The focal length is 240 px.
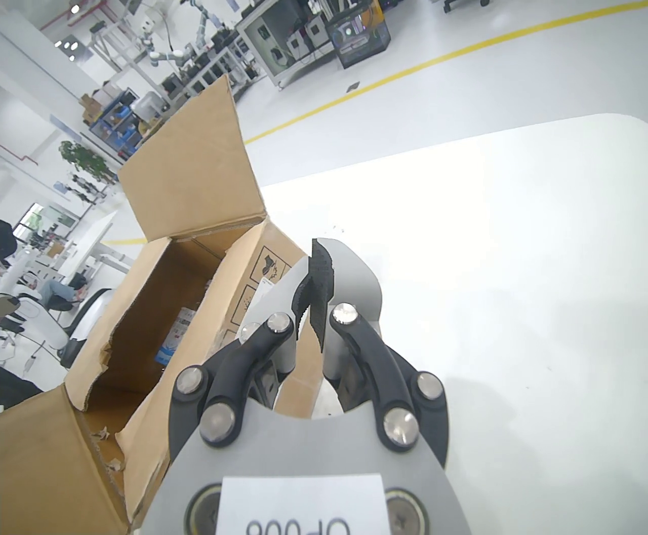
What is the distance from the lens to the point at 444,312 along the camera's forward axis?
0.799 feet

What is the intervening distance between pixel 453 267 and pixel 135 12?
687.1 cm

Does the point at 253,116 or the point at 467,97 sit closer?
the point at 467,97

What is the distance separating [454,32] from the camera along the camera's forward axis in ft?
5.467

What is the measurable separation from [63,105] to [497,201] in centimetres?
694.7

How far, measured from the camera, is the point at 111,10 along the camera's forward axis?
4.051 m

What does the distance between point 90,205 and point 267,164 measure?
5313 mm

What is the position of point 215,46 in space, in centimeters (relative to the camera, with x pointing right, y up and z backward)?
(-179.4, 384.0, -416.9)

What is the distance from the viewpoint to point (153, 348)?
0.375 meters

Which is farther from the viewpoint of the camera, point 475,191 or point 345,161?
point 345,161

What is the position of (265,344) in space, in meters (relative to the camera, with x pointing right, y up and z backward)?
(-0.016, -0.027, -0.077)

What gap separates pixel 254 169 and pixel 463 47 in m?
1.899

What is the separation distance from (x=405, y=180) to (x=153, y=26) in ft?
20.963

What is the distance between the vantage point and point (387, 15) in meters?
2.606

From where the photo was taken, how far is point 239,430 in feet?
0.177

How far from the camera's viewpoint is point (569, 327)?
18.0 centimetres

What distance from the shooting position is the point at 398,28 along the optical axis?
2.261 m

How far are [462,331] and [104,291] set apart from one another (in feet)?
8.693

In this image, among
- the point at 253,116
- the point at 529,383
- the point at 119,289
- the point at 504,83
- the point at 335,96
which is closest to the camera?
the point at 529,383

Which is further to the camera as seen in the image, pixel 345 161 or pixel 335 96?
pixel 335 96

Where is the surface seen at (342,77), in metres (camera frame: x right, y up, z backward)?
(0.275, 1.792, -2.335)

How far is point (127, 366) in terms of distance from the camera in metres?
0.350

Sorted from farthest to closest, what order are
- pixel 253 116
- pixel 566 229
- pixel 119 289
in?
pixel 253 116 > pixel 119 289 > pixel 566 229
